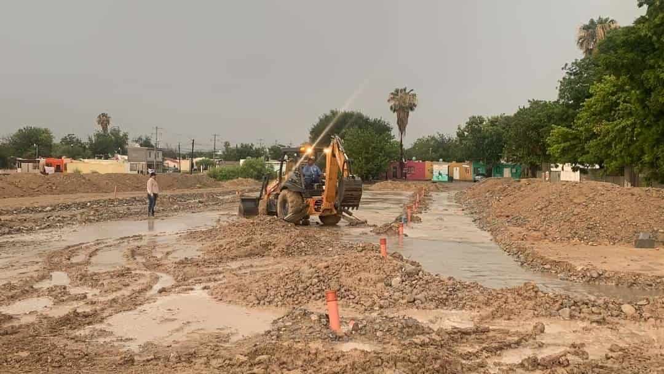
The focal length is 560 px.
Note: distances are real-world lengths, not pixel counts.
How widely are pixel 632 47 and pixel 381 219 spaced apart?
37.1ft

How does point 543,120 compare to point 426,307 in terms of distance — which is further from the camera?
point 543,120

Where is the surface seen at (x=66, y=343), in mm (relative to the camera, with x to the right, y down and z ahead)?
(-2921, 1723, 6113)

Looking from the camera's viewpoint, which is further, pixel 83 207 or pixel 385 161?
pixel 385 161

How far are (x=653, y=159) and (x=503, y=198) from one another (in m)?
11.1

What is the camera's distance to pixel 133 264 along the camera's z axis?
37.6 feet

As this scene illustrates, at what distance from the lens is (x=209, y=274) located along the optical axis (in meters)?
10.3

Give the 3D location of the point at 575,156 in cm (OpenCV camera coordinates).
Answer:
(1485, -185, 3381)

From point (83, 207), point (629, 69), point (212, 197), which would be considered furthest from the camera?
point (212, 197)

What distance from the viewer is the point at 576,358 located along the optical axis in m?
5.73

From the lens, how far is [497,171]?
253 ft

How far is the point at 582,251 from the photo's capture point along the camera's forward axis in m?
13.8

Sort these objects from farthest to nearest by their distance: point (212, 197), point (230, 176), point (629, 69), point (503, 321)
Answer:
point (230, 176), point (212, 197), point (629, 69), point (503, 321)

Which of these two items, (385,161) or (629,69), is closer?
(629,69)

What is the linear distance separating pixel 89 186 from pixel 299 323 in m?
41.8

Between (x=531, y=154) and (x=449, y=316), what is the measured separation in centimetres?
4196

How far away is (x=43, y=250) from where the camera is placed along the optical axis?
13453mm

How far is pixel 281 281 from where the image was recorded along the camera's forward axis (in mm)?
8594

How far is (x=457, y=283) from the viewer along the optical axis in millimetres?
8766

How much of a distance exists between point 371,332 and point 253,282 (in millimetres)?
3092

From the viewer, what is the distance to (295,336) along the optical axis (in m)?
6.24

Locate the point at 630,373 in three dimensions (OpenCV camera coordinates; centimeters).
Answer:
(287, 179, 534)

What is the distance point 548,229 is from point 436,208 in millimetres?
13117
